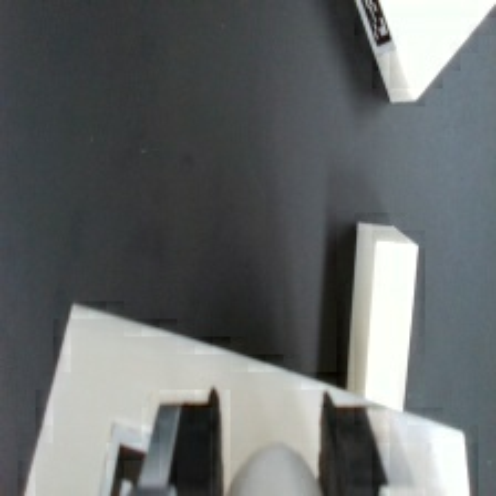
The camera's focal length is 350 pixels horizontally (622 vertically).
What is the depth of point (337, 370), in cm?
21.0
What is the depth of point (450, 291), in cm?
20.4
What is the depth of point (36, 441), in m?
0.21
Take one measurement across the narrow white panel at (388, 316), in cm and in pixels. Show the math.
Real span: about 3.3 cm
Edges: (351, 313), (411, 318)
Apparent span = sqrt((411 - 351)^2 + (318 - 313)^2) = 60 px
